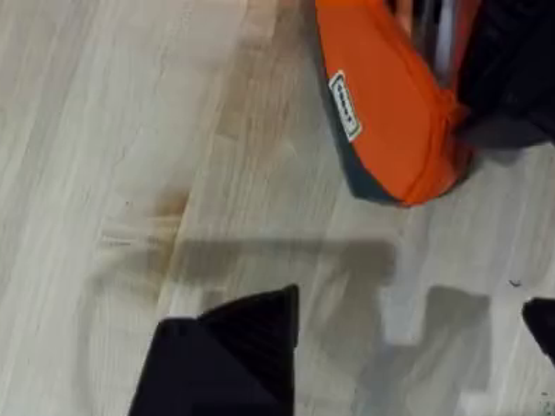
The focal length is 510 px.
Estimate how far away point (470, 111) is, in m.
0.24
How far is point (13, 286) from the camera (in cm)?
32.0
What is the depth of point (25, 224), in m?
0.32
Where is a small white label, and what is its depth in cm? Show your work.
Pixel: (352, 126)
Edge pixels: (335, 75), (355, 137)
Size in pixels = sqrt((355 - 335)**2 + (137 - 75)**2) = 65 px
Physical size ~ 3.6 cm
Depth = focal length * physical size / size in pixels = 510 * 3.6 / 65 = 28.2 cm
